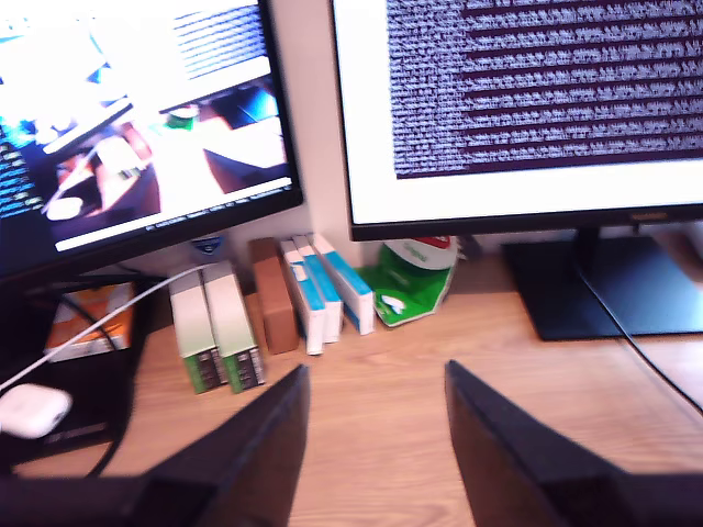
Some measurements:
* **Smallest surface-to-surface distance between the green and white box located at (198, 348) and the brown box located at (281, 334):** 47 mm
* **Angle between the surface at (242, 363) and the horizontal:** 86 degrees
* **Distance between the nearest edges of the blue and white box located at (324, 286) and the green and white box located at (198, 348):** 102 mm
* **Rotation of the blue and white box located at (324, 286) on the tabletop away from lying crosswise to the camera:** 74 degrees
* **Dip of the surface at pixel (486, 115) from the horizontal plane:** 85 degrees
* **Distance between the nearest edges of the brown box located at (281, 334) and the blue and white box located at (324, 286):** 22 mm
